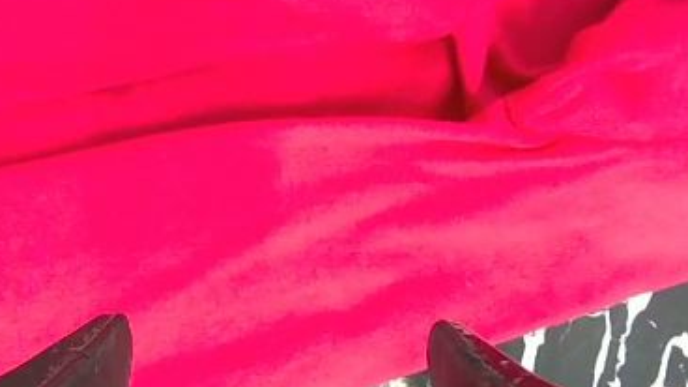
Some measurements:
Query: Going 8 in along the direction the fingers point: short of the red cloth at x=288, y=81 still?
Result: No.
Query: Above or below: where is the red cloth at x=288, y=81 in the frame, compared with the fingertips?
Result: Above.
